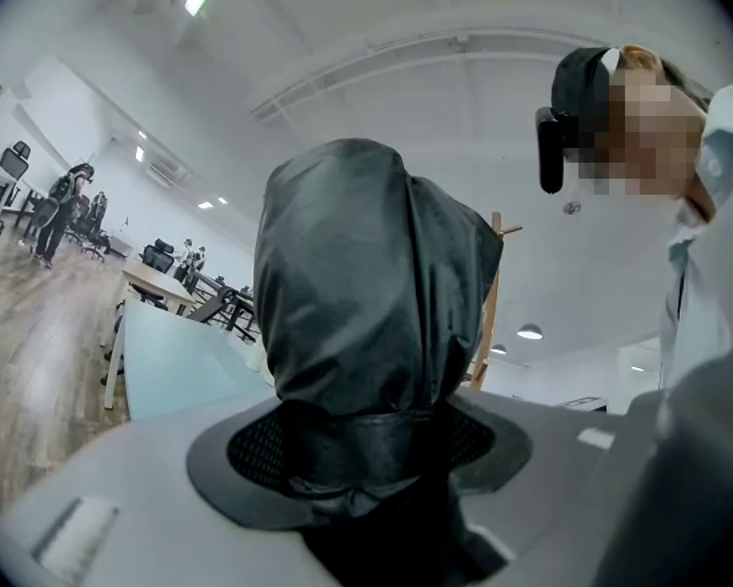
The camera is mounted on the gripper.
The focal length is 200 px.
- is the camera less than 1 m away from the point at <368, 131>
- no
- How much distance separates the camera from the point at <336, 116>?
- The depth is 2.24 m.
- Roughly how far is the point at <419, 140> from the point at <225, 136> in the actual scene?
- That's roughly 2.76 m.
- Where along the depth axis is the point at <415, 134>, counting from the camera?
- It's roughly 2.24 m from the lens.
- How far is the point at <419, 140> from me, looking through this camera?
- It's about 2.32 m away.
